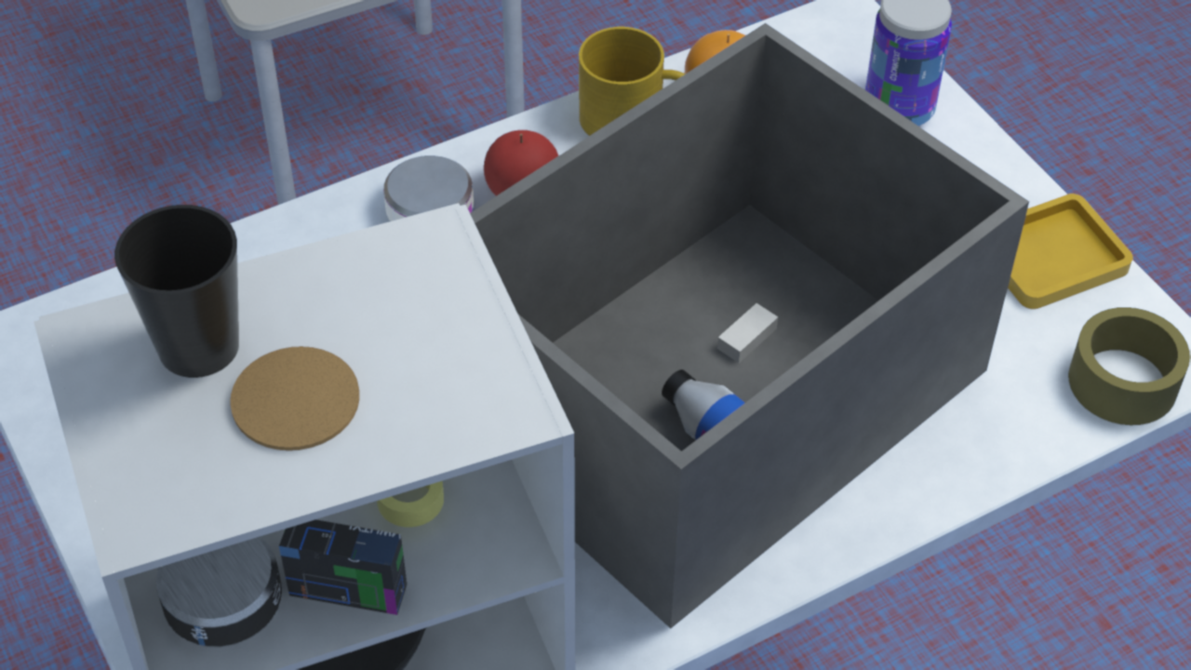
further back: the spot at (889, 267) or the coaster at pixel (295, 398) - the spot at (889, 267)
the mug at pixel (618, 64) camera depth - 7 feet
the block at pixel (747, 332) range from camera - 6 feet
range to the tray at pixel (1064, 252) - 6 feet
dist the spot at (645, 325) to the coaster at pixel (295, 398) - 2 feet
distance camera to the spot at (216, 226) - 4 feet
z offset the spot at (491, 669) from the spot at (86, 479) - 1 foot
